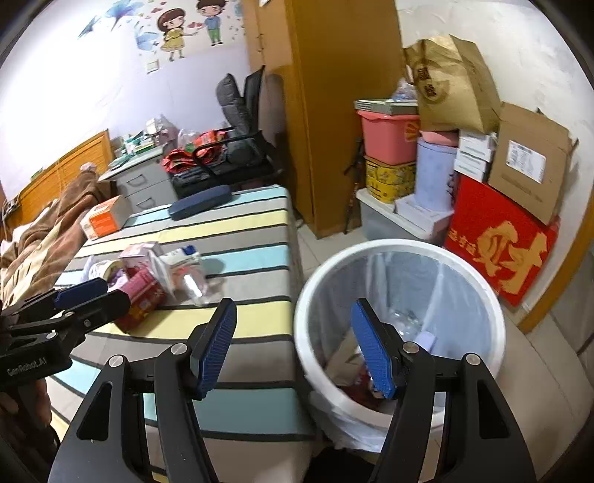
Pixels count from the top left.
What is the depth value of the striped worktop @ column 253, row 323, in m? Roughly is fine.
0.23 m
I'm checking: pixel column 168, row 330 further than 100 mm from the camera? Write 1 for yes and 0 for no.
1
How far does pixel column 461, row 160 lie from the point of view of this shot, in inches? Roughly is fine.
21 in
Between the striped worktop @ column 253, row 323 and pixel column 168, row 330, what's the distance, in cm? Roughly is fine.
11 cm
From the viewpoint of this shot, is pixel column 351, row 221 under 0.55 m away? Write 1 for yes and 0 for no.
0
